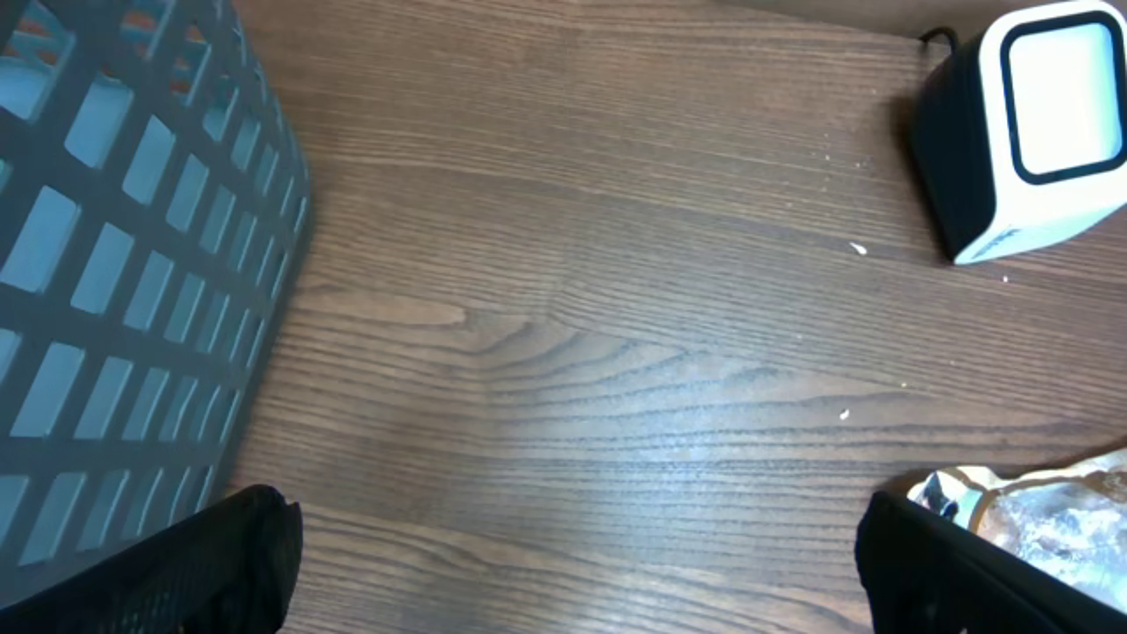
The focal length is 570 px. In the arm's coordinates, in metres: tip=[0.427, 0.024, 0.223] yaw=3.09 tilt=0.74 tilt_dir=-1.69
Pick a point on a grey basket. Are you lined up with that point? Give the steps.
Grey basket: pixel (154, 173)
Spot straight below the gripper: (540, 494)
Error right in the picture: about -0.126 m
Error up in the picture: about 0.099 m
Picture right, in the arm's axes = (cos(yaw), sin(yaw)) = (cos(3.09), sin(3.09)) = (-0.999, 0.052)
Picture up, in the arm's axes = (-sin(yaw), cos(yaw)) = (-0.052, -0.999)
Move = error right * picture right + error up * picture up = -0.126 * (-0.999, 0.052) + 0.099 * (-0.052, -0.999) = (0.121, -0.105) m
Target = tip + move = (0.427, 0.024) + (0.121, -0.105) = (0.548, -0.081) m
Distance to move = sqrt(0.121^2 + (-0.105)^2) = 0.160 m
Lined up (within 0.02 m)? 0.160 >= 0.02, so no
